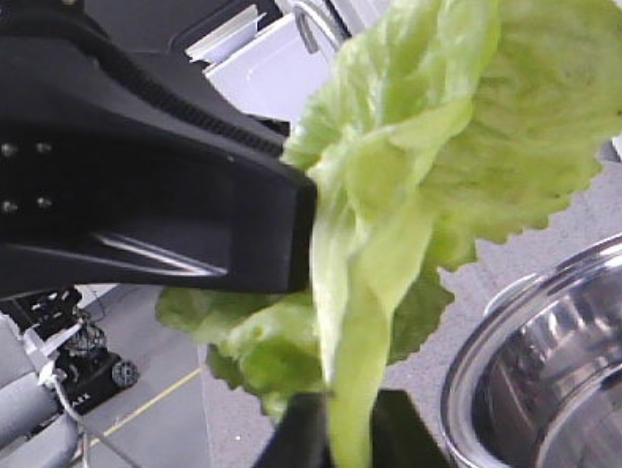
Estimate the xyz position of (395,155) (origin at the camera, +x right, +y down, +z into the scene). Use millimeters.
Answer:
(12, -11, 114)

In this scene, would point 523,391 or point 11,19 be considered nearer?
point 11,19

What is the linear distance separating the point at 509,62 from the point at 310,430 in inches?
3.11

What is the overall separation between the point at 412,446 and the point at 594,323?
0.47 meters

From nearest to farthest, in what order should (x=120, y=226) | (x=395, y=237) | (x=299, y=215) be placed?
1. (x=395, y=237)
2. (x=299, y=215)
3. (x=120, y=226)

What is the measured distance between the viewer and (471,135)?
0.15m

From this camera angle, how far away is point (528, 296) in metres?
0.54

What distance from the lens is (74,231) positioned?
0.552ft

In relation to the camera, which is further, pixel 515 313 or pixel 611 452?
pixel 515 313

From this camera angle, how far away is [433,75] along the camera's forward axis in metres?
0.13

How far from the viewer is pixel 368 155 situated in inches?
4.52

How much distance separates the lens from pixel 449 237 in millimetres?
150

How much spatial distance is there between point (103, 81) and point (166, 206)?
0.03 metres

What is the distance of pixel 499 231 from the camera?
153 mm

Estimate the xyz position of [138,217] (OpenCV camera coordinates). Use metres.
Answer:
(-0.035, -0.003, 0.160)

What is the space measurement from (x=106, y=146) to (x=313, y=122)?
42mm

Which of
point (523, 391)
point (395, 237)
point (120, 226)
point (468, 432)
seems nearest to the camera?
point (395, 237)

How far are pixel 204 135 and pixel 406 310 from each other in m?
0.05

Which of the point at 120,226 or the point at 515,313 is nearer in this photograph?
the point at 120,226

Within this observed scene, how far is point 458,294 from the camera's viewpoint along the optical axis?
0.94m

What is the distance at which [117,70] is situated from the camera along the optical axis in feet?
0.61

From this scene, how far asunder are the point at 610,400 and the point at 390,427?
1.535 ft

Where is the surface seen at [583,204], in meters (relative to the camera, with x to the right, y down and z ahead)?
(0.346, -0.037, 0.978)
